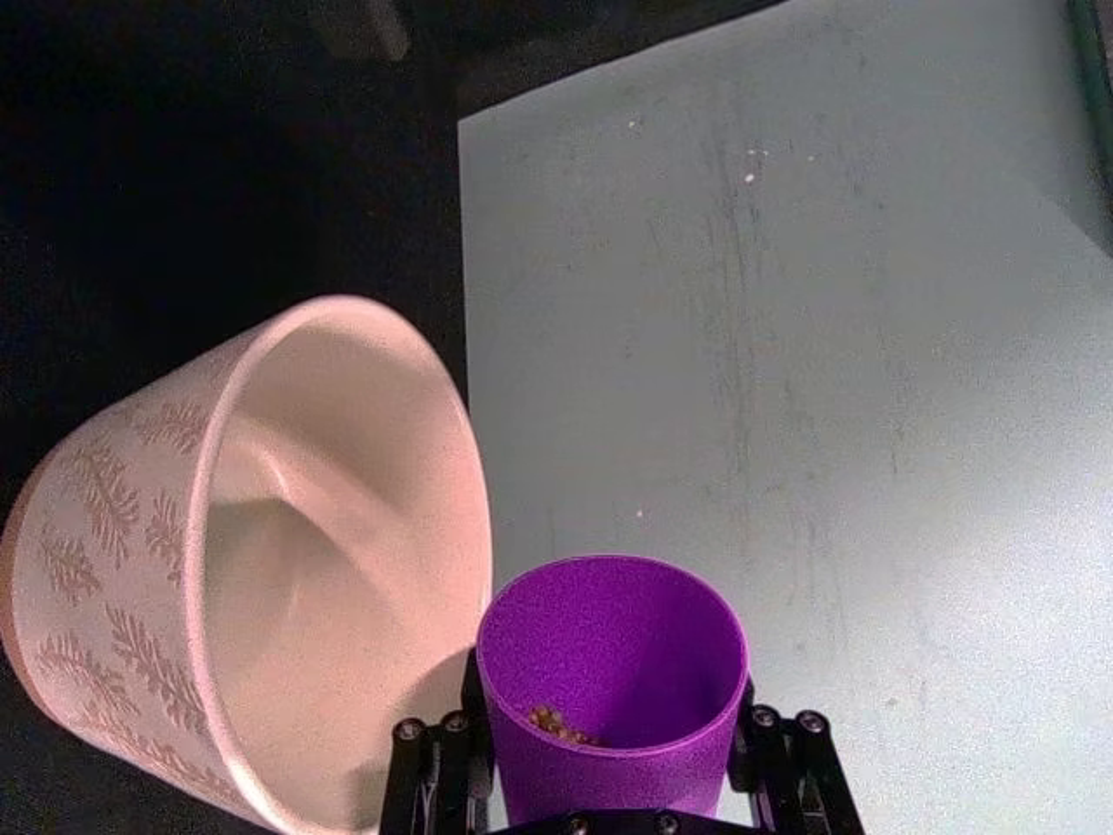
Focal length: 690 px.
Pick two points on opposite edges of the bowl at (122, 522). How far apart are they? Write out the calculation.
Physical size ~ 11.8 cm
Edges: (151, 773), (387, 309)
Size in pixels = sqrt((387 - 151)**2 + (773 - 309)**2) = 521 px
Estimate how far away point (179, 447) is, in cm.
13.0
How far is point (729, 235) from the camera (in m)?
0.69
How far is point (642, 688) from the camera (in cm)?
15.7
